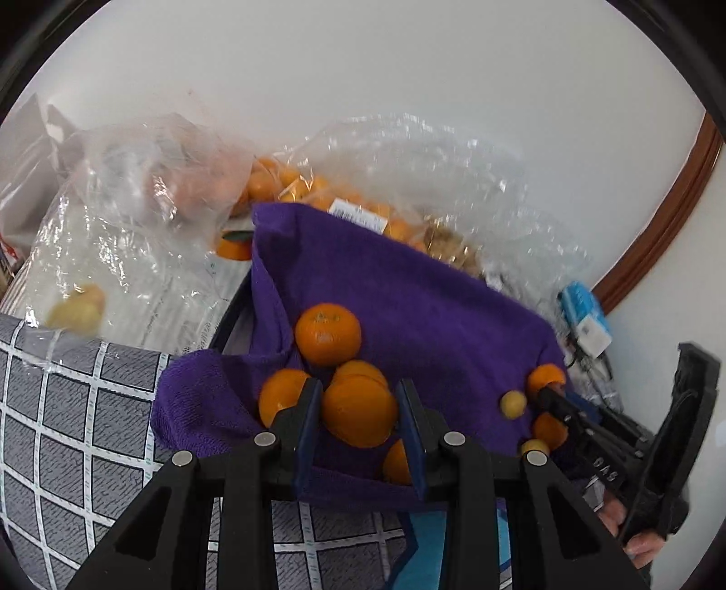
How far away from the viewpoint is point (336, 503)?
11.1 cm

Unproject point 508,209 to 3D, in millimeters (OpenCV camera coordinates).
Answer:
(201, -138, 316)

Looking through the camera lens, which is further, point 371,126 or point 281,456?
point 371,126

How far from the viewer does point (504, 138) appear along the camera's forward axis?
0.941ft

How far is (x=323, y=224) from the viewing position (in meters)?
0.230

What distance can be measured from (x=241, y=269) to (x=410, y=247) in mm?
151

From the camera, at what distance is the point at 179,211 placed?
0.160 m

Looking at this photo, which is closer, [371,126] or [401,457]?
[401,457]

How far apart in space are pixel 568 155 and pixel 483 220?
21.6 centimetres

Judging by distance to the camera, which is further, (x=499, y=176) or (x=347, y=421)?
(x=499, y=176)

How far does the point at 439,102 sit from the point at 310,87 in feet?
0.509

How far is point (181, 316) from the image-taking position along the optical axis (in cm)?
16.3

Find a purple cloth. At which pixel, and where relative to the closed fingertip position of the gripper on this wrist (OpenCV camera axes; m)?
[408,308], offset (0.045, -0.039, 0.115)

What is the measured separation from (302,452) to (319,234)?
189 millimetres

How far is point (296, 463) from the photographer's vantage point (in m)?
0.070

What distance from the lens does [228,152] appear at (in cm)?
21.4

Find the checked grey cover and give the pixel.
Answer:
(68, 431)

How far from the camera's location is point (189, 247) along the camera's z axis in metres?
0.161

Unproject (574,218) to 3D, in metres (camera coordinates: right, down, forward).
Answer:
(0.396, -0.174, 0.376)
